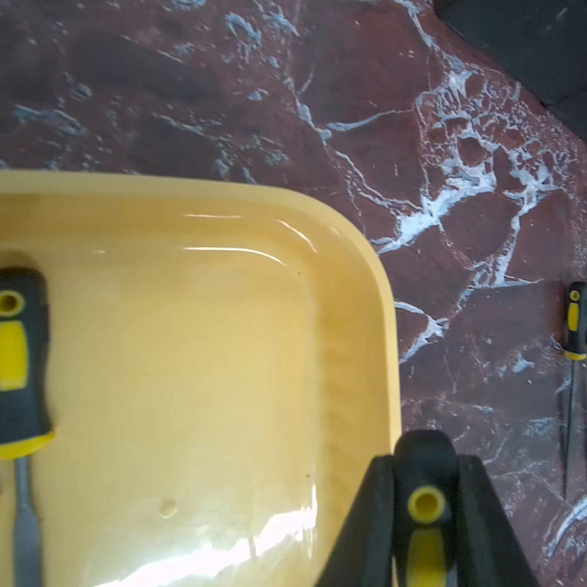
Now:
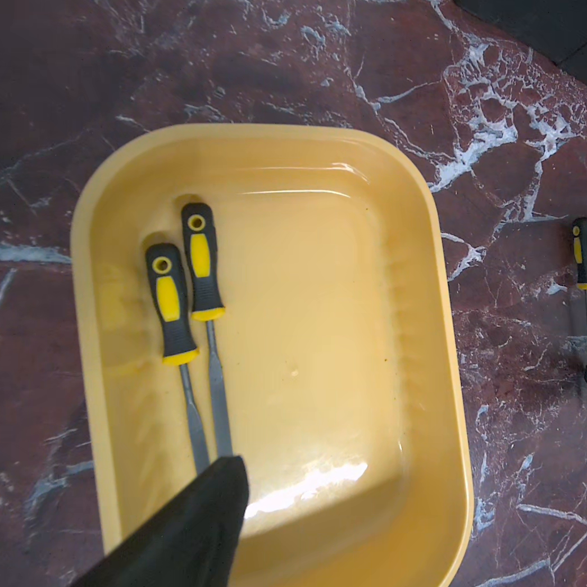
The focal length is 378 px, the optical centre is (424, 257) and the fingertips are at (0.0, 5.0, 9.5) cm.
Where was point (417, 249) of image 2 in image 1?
[360, 339]
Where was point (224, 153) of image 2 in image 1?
[75, 204]
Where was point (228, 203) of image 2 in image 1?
[78, 264]
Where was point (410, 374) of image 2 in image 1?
[337, 498]
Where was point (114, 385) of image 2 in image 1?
out of view
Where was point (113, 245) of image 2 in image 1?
out of view
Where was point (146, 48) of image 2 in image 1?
out of view
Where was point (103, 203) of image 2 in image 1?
out of view
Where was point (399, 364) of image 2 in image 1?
[324, 482]
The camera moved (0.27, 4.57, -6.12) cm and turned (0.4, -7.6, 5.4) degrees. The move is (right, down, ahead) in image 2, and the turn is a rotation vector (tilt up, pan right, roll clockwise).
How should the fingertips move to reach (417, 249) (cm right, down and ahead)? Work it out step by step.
In image 1: (360, 339)
Lens distortion: small
Without the rotation = (360, 339) rotated by (-0.4, 7.6, -5.4) degrees = (419, 344)
Disparity in y = 344 - 249 = 95 px
Pixels from centre = 344 - 257 = 87 px
Depth = (focal length × move down - pixels from centre × move ahead) / disparity = (378 × 4.57 - 87 × (-6.12)) / 95 = (1727.46 - (-532.44)) / 95 = 2259.9 / 95 = 23.8 cm
Right of the camera = (x - centre x) × depth / focal length = (417 - 424) × 23.8 / 378 = -0.4 cm
Down from the camera = (y - centre y) × depth / focal length = (249 - 257) × 23.8 / 378 = -0.5 cm
From the fingertips = (right, down, depth) - fingertips = (-0.4, -0.5, 23.8) - (0.0, 5.0, 9.5) = (-0.4, -5.5, 14.3) cm
Would the fingertips close on that exact spot? no
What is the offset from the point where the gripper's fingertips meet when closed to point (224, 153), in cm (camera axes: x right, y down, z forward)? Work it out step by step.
In image 1: (75, 204)
Lens distortion: small
Without the rotation = (75, 204) rotated by (-0.4, 7.6, -5.4) degrees = (155, 239)
Disparity in y = 239 - 153 = 86 px
Pixels from centre = 239 - 257 = -18 px
Depth = (focal length × move down - pixels from centre × move ahead) / disparity = (378 × 4.57 - (-18) × (-6.12)) / 86 = (1727.46 - 110.16) / 86 = 1617.3 / 86 = 18.8 cm
Right of the camera ≈ -9.9 cm
Down from the camera ≈ -4.9 cm
From the fingertips = (right, down, depth) - fingertips = (-9.9, -4.9, 18.8) - (0.0, 5.0, 9.5) = (-9.9, -9.9, 9.3) cm
Would the fingertips close on that exact spot? no
